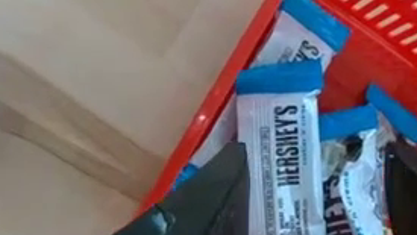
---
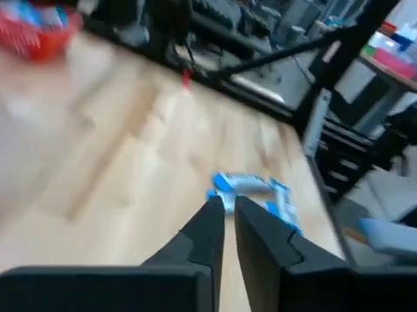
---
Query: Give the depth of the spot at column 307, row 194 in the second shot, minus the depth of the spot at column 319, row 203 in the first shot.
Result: 10.7 in
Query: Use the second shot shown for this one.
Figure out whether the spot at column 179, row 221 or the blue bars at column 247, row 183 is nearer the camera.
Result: the spot at column 179, row 221
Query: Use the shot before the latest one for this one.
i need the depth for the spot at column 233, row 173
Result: roughly 3.4 in
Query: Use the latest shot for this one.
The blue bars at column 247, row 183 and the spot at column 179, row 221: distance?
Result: roughly 4.7 in
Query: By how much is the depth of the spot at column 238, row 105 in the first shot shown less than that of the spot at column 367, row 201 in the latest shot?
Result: 94.4 in
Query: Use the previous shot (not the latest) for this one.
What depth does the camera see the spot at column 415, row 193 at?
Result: roughly 3.4 in
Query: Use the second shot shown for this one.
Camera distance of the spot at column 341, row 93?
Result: roughly 153.4 in
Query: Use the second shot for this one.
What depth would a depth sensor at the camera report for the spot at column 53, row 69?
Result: roughly 16.4 in
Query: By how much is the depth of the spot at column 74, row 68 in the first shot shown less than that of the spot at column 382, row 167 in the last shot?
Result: 20.1 in
